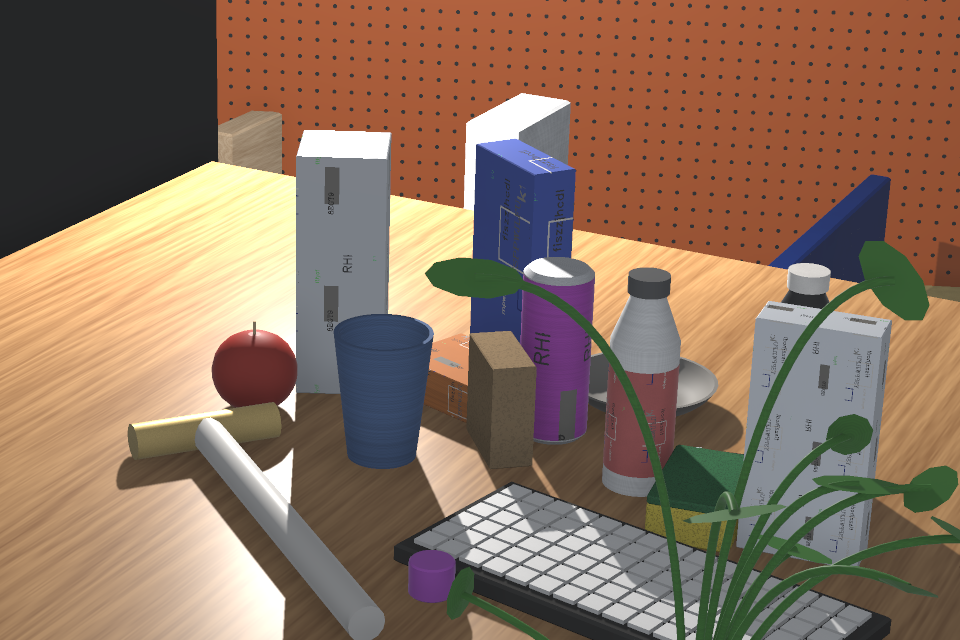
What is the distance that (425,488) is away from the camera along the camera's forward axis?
1.55 metres

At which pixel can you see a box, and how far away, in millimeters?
(805, 415), 1430 millimeters

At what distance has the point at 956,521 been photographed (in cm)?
153.0

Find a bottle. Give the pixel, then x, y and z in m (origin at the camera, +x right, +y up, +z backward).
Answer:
(651,378), at (0.120, -0.041, -1.517)

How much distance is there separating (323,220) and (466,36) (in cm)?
220.7

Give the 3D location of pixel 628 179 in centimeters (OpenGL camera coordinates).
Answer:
(26.7, 25.2, -388.8)

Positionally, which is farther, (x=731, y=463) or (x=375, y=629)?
(x=731, y=463)

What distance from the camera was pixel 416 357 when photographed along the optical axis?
60.91 inches

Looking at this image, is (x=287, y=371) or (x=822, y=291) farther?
(x=287, y=371)

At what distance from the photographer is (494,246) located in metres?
1.73

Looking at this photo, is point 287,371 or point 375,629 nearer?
point 375,629

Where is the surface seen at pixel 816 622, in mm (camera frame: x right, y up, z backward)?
(210, -189, -1353)

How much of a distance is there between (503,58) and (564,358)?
227.8cm

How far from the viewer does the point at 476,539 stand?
4.735 feet

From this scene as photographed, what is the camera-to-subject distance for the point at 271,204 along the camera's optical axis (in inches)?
84.04

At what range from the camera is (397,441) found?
1.57 meters

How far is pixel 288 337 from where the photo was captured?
1.81m

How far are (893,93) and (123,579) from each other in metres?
2.63

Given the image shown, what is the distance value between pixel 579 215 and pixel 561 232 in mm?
2238
